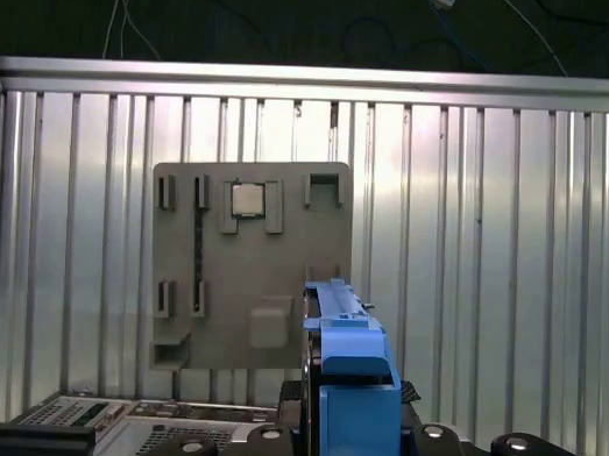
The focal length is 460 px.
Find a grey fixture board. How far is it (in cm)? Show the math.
Position in the image: (245, 232)
Opposite edges: (252, 163), (252, 368)
Size in pixels = 368 - 163 = 205 px
True size ≈ 21.6 cm
Depth = focal length * true size / size in pixels = 460 * 21.6 / 205 = 48.5 cm
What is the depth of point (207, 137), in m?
0.50
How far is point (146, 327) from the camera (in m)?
0.49
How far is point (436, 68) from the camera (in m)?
1.36
